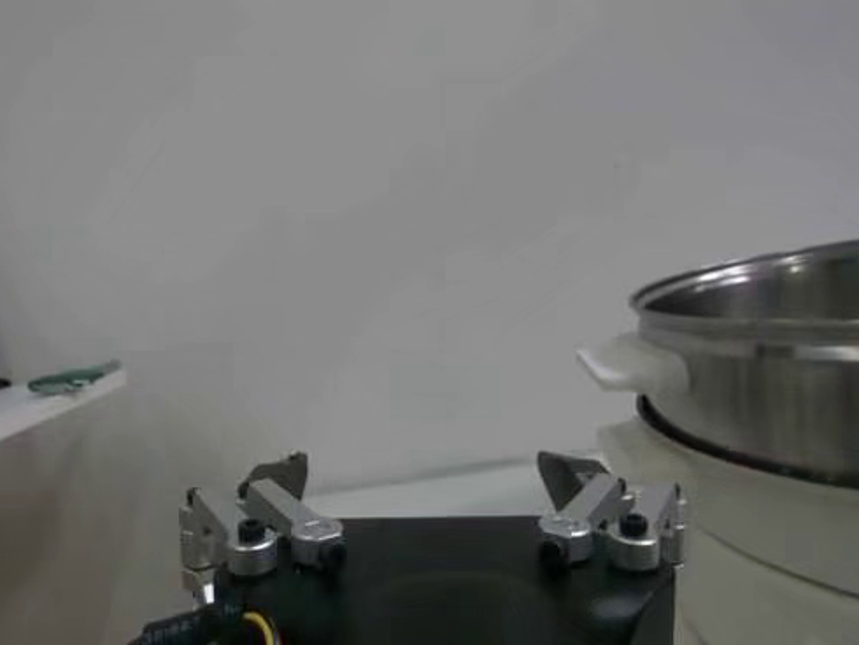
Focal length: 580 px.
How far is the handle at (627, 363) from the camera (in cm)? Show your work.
Physical span ≈ 5.9 cm
Endpoints: (582, 363), (684, 363)
Span in the image = 684 − 582 = 102 px
Distance from the camera = focal length × physical span / span in the image = 580 × 5.9 / 102 = 33.5 cm
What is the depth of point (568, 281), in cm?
66.2
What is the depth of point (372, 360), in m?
0.697
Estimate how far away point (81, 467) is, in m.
0.751
